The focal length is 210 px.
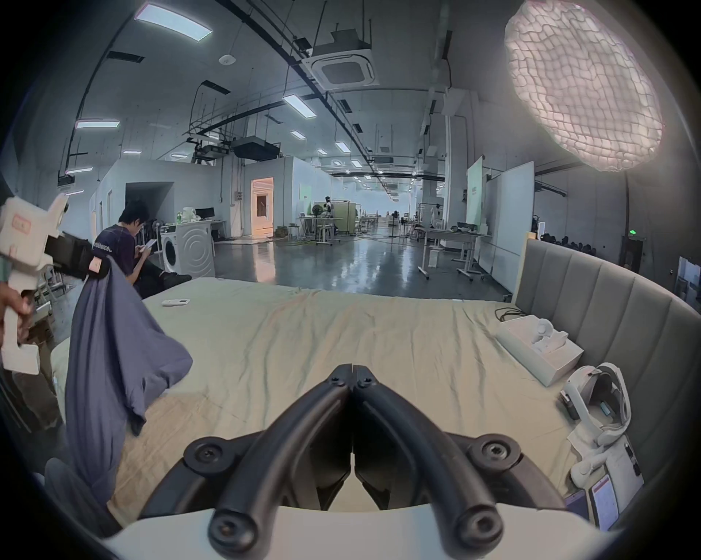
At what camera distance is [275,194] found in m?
6.88

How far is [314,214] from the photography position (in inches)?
265.42

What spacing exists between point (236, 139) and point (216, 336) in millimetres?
8012

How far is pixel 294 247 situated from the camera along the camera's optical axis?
5.39 metres

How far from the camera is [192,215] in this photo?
237.9 cm

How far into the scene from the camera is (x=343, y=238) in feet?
21.75

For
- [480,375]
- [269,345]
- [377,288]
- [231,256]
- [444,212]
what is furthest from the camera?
[444,212]

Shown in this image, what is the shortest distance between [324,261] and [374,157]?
532.6cm

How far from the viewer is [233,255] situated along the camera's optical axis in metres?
4.52

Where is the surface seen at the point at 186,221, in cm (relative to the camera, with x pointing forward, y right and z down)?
(215.9, -219.8, -78.8)

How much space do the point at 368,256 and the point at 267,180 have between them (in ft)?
17.60

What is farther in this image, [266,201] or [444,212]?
[266,201]

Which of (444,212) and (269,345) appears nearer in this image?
(269,345)

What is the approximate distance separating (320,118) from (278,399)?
25.061 ft

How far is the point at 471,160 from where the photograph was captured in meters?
4.70

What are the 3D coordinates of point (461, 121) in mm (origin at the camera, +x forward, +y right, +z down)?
(4333, 3251, -4666)

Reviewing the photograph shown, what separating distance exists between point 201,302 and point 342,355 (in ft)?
2.47

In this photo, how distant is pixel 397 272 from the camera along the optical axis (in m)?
3.36

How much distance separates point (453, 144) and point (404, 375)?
21.473 feet

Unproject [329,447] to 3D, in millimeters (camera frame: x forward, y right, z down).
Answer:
(67, -8, 68)

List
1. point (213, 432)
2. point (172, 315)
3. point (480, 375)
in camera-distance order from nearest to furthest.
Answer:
point (213, 432) → point (480, 375) → point (172, 315)

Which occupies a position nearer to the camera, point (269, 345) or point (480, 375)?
point (480, 375)

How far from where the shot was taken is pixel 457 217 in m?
5.18
